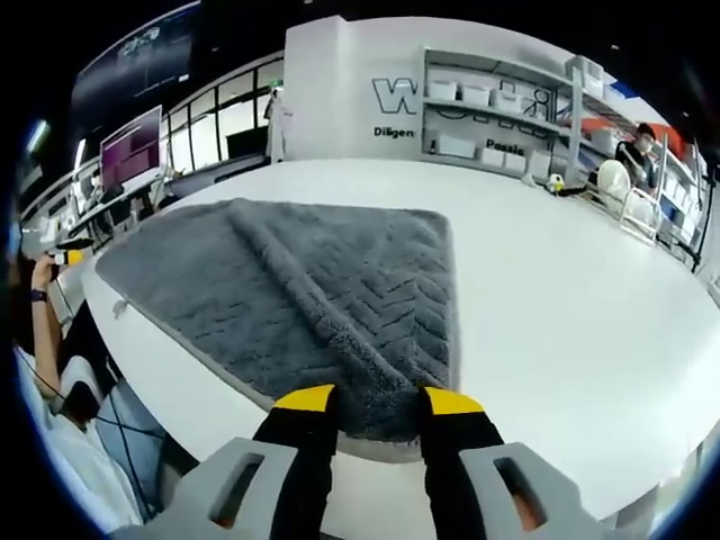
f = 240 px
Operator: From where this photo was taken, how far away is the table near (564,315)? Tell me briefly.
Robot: About 17.1 centimeters from the camera.
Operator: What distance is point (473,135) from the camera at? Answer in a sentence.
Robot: Point (473,135) sits about 215.1 centimeters away.
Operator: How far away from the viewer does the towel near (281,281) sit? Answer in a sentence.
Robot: I'd say 19.6 centimeters.
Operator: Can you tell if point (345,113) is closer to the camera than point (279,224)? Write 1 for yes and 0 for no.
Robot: 0
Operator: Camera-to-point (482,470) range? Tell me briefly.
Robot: About 4.5 centimeters.
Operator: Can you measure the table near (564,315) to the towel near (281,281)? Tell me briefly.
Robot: About 26.2 centimeters apart.
